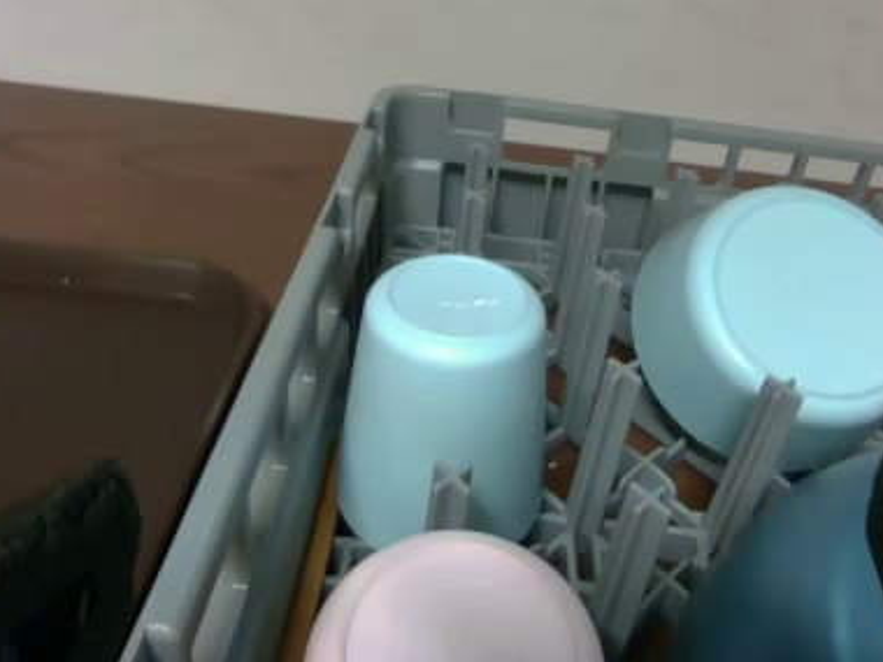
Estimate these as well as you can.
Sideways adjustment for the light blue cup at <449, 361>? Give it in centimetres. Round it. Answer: My estimate is 1 cm left.
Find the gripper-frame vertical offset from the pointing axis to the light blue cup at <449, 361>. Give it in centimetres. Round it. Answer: It's 5 cm down in the gripper's frame.
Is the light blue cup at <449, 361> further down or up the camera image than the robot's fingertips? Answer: In the camera image, the light blue cup at <449, 361> appears further up.
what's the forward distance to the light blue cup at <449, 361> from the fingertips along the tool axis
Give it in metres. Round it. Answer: It's 0.11 m.
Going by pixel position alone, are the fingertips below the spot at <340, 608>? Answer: No.
